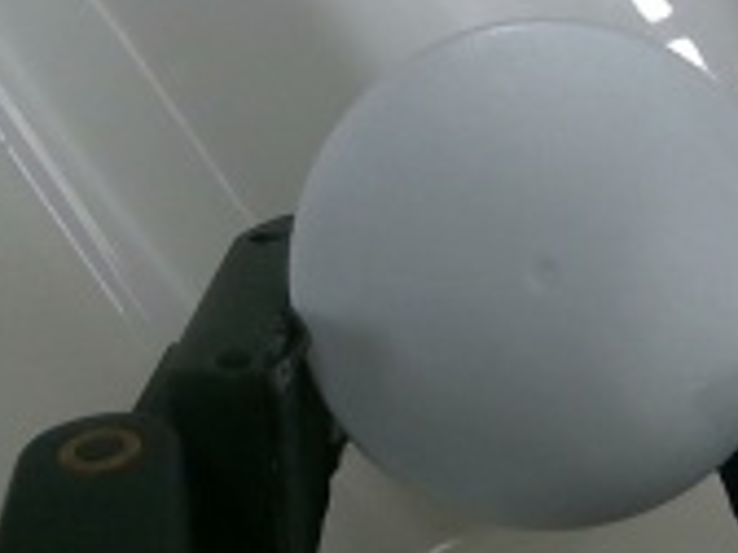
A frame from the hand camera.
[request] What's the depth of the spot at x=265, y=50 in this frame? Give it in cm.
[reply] 17.3 centimeters.
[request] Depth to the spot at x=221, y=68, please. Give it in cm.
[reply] 17.5 centimeters.
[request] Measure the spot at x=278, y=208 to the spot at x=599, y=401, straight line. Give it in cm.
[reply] 10.6 centimeters.
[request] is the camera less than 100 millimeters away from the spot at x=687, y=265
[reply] Yes.
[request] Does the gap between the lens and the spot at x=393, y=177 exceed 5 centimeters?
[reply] Yes.
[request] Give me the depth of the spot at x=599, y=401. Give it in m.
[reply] 0.080 meters.
